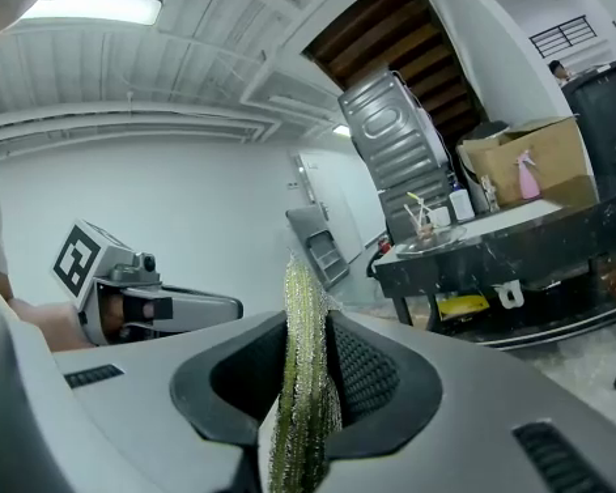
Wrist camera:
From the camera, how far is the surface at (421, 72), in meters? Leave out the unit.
1.434

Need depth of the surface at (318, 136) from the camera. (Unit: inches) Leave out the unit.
126.0

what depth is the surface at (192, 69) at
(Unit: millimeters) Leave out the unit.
1275

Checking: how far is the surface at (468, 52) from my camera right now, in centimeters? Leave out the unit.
104.7

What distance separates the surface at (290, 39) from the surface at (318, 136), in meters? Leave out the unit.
2.115

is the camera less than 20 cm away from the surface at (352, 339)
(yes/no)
Yes.

